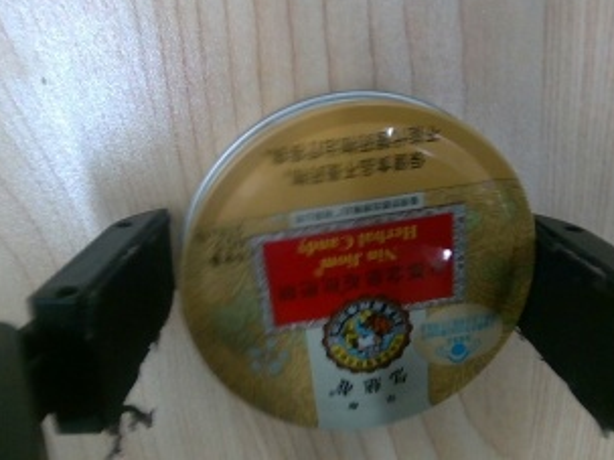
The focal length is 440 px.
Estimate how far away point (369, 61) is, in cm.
9.4
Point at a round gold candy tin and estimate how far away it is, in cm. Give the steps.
Pixel: (359, 236)
Opposite edges: (183, 259), (531, 259)
Size in pixels = 531 - 183 = 348 px
Real size ~ 6.4 cm
Distance from the camera = focal length * real size / size in pixels = 440 * 6.4 / 348 = 8.1 cm
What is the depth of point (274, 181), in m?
0.08
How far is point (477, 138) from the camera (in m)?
0.08
